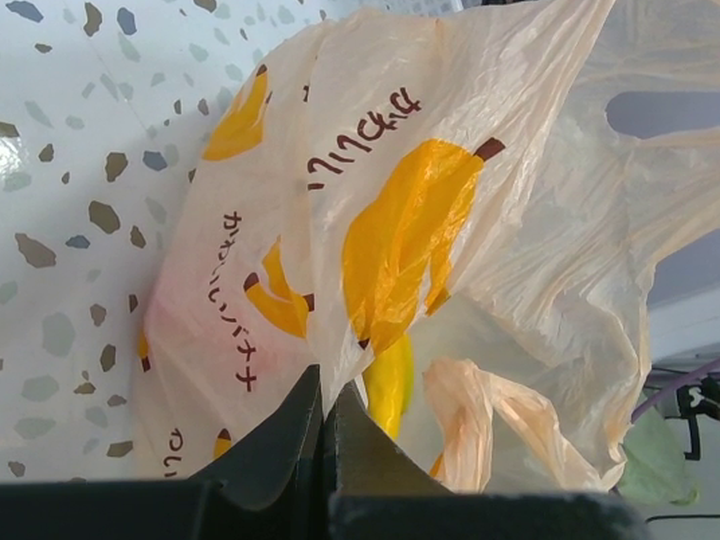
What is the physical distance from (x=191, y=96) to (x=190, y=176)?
0.179 ft

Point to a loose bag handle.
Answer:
[484,407]

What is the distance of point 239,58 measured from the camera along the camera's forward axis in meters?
0.38

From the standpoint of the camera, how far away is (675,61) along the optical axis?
23.3cm

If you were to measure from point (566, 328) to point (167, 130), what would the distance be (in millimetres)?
261

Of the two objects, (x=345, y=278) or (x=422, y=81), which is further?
(x=422, y=81)

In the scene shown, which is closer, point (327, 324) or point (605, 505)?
point (605, 505)

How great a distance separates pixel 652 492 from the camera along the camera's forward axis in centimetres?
102.9

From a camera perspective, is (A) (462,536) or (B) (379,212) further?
(B) (379,212)

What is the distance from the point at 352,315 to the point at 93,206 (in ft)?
0.65

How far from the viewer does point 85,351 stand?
0.26 metres

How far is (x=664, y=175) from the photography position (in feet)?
0.89

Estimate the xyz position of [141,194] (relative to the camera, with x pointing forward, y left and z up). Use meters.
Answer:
(0.296, 0.124, 0.043)

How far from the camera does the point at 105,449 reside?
10.14 inches

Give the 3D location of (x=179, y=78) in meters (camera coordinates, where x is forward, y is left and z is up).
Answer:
(0.331, 0.113, 0.120)

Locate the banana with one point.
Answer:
(388,383)

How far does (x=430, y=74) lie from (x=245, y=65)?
0.821 feet

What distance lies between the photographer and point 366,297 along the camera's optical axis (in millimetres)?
138

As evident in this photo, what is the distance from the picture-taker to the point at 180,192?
1.042 ft
